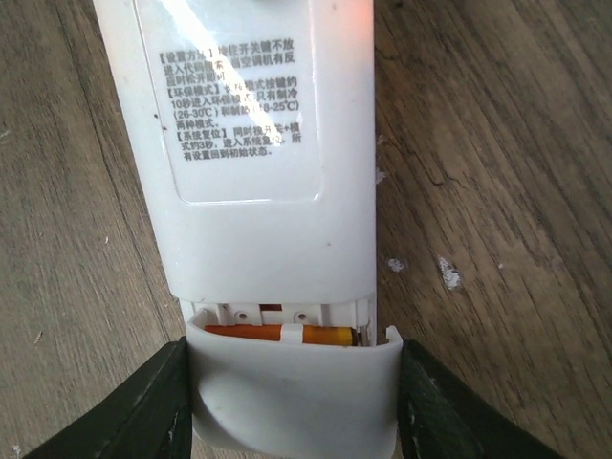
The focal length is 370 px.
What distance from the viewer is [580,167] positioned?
11.4 cm

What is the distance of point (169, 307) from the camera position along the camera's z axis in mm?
124

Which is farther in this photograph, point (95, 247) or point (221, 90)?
point (95, 247)

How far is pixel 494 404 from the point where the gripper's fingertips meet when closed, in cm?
6.1

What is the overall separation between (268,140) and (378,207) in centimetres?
5.8

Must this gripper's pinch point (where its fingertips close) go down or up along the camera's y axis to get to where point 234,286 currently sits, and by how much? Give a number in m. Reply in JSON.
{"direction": "up", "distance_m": 0.022}

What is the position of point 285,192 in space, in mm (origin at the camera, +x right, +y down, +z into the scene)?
(-4, -7, 75)

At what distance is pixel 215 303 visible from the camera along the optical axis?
0.287 feet

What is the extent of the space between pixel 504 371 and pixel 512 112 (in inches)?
3.17

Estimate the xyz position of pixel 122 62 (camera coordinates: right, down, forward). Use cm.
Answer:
(-3.4, -3.2, 7.0)

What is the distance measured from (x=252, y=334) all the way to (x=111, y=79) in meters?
0.108

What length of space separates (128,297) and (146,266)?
0.041 feet

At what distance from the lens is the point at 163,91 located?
0.070 metres

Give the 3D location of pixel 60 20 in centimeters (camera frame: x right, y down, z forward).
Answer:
(-9.1, -7.8, 13.8)

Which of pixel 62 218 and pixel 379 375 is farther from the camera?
pixel 62 218

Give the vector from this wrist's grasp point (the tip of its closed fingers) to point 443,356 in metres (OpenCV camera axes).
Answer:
(0.041, 0.004, 0.018)

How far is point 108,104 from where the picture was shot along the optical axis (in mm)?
133

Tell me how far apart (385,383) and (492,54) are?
107 millimetres

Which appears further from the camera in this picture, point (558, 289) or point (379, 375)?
point (558, 289)

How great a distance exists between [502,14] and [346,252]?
0.102 meters

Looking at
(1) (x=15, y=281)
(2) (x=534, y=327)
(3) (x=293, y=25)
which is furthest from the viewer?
(1) (x=15, y=281)

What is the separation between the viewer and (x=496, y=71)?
0.391ft

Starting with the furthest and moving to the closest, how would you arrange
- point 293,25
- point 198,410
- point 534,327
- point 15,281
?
point 15,281
point 534,327
point 198,410
point 293,25

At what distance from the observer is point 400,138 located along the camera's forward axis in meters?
0.121

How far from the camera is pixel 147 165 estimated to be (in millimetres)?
77

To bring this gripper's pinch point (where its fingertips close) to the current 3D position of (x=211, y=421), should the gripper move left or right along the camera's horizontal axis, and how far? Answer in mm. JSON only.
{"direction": "left", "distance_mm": 24}

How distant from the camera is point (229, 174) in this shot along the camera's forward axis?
0.074m
